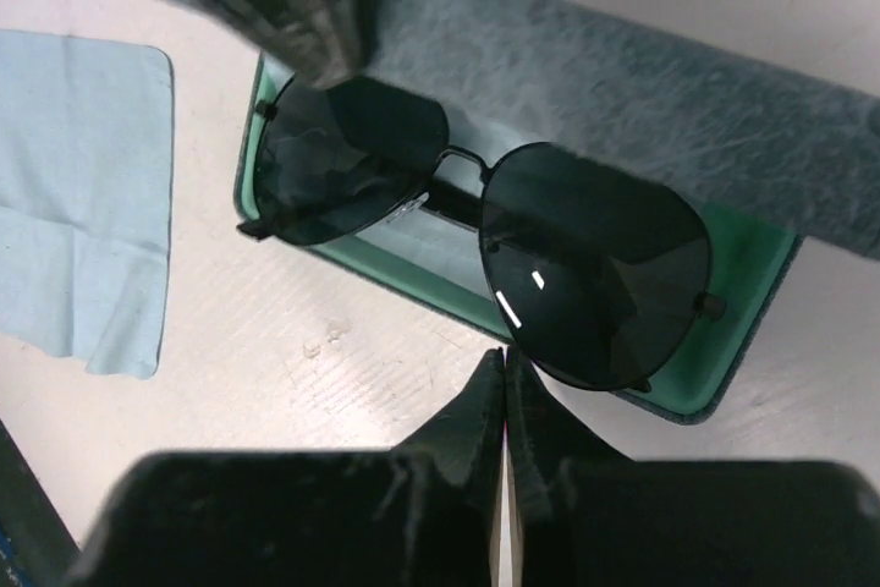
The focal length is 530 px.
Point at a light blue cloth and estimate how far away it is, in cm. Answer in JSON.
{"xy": [80, 91], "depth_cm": 20.9}
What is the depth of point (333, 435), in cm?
19.6
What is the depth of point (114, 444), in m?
0.238
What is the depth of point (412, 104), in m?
0.145
